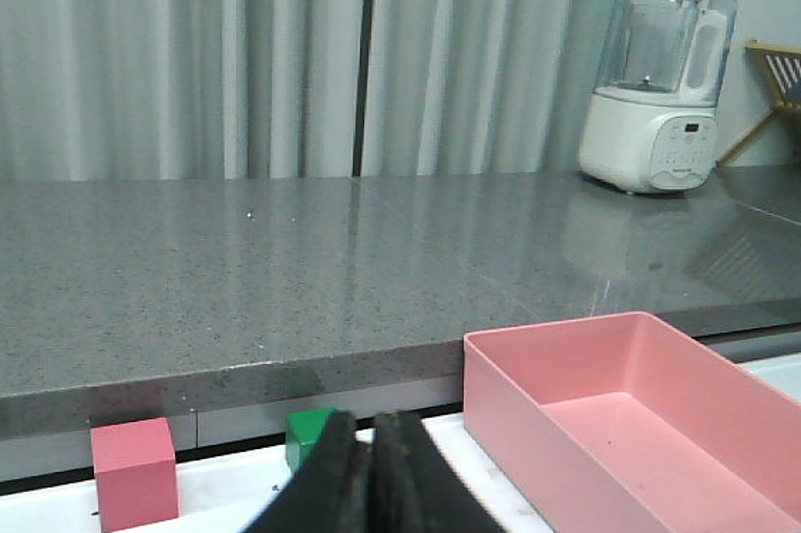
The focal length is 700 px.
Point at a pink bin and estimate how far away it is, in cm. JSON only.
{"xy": [685, 476], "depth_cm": 67.4}
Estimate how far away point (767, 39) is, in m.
1.50
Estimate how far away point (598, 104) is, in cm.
131.3
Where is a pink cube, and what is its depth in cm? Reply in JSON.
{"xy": [131, 452], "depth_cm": 55.2}
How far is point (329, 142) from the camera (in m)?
1.24
